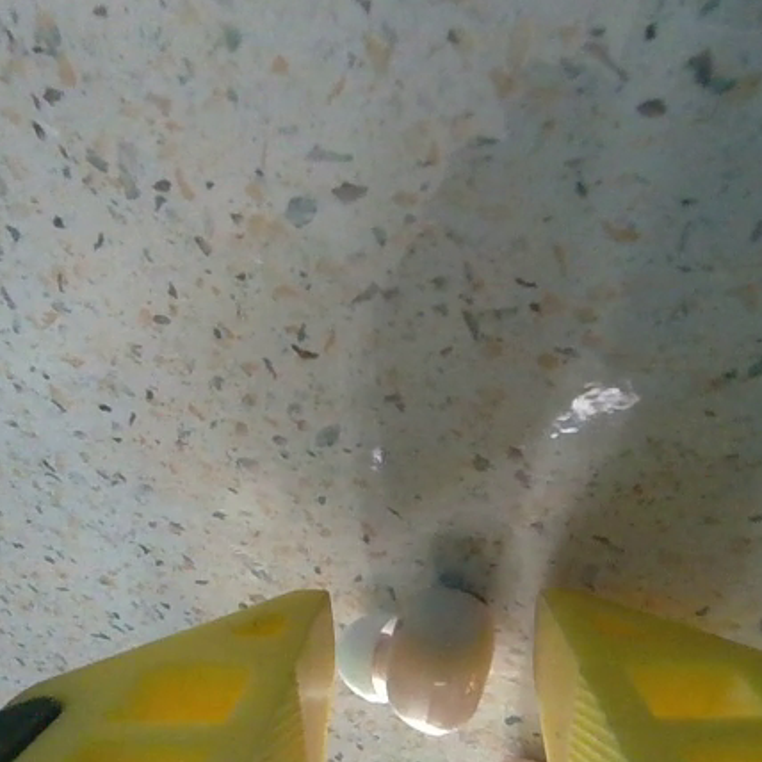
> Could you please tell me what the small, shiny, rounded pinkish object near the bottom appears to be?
It looks like a wireless earbud with a pale tip.
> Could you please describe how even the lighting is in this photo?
The lighting is uneven, with shadowed areas and a bright glare on the speckled surface.
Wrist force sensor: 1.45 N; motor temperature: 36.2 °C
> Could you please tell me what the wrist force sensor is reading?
The wrist force sensor is reading 1.45 N.
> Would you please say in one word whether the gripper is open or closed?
Open
